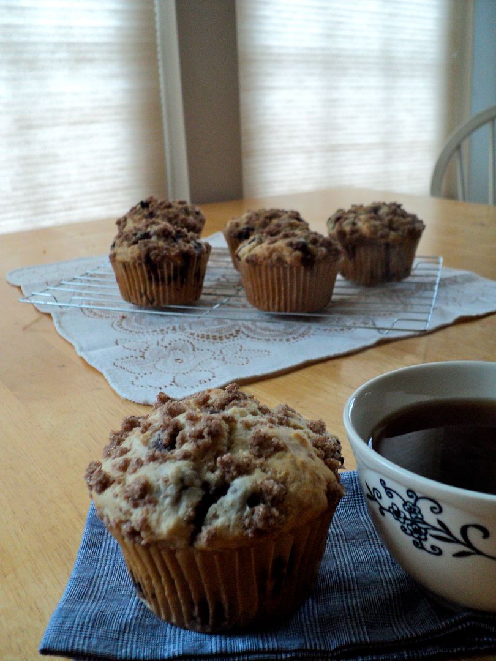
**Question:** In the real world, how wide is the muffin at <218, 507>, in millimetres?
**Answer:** Something like 83 millimetres.

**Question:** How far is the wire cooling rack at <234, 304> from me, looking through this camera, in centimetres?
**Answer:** Somewhere near 75.6 centimetres.

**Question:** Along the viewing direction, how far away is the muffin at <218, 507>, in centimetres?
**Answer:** I'd say 33.4 centimetres.

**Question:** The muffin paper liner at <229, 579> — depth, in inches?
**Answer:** Looks like 13.2 inches.

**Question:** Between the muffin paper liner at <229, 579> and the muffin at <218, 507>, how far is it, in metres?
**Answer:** Estimated: 0.024 metres.

